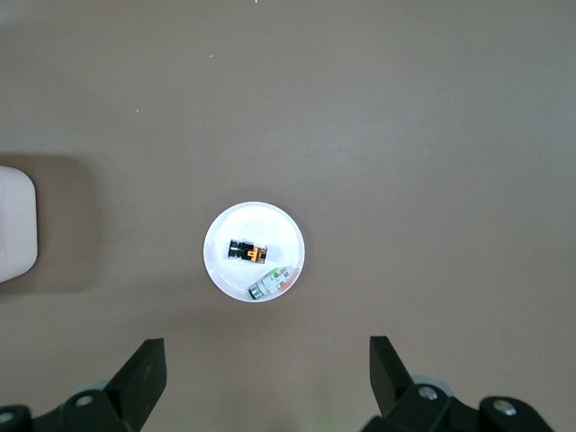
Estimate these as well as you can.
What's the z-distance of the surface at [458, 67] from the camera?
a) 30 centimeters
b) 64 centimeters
b
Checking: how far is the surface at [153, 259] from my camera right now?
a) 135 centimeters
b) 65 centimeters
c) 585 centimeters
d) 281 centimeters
b
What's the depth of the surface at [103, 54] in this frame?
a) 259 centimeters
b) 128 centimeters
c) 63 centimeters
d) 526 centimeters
c
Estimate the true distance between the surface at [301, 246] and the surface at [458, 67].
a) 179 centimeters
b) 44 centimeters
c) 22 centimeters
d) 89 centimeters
b
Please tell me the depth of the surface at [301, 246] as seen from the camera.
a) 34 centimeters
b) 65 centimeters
b
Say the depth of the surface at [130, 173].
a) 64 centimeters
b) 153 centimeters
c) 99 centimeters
a
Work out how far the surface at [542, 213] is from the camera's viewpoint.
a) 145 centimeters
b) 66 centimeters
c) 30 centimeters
b
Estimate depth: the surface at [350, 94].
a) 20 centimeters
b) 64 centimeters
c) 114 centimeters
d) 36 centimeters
b
